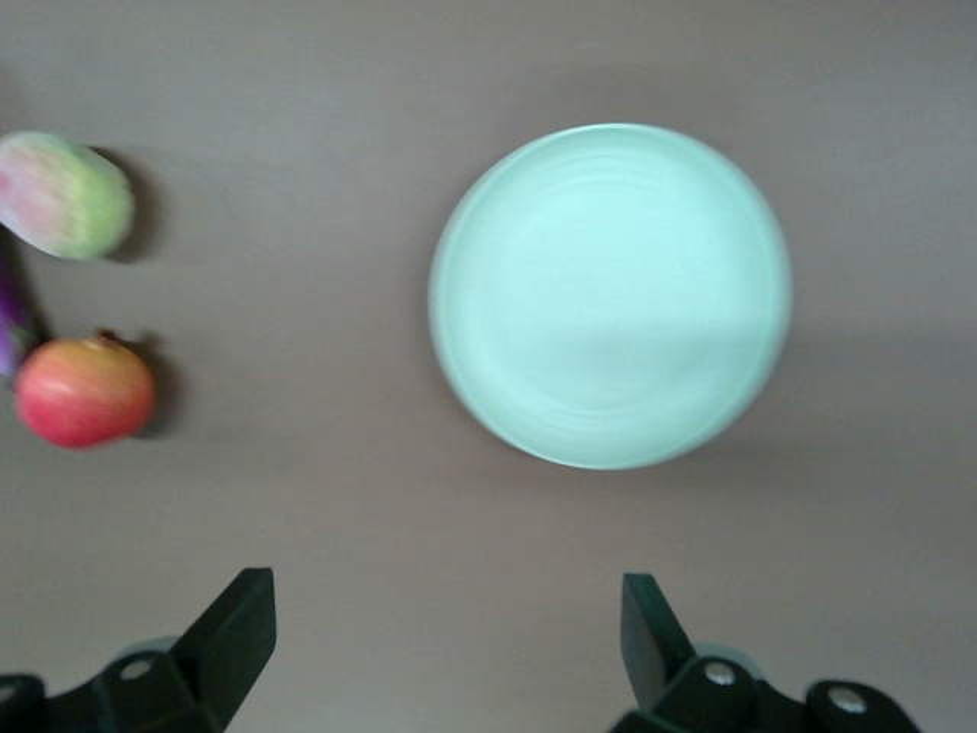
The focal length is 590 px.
**Question:** For someone standing behind the camera and looking the same way, is the peach to their right or left?
**Answer:** Left

**Question:** Which side edge of the image is the peach not close to, left or right?
**Answer:** Right

**Question:** Is it true that the red fruit at (83, 391) is anywhere but the right half of the image?
**Answer:** Yes

**Question:** Ranking the objects by how close they appear to the image's bottom edge, closest first, does the red fruit at (83, 391) rank above the peach?
**Answer:** Yes

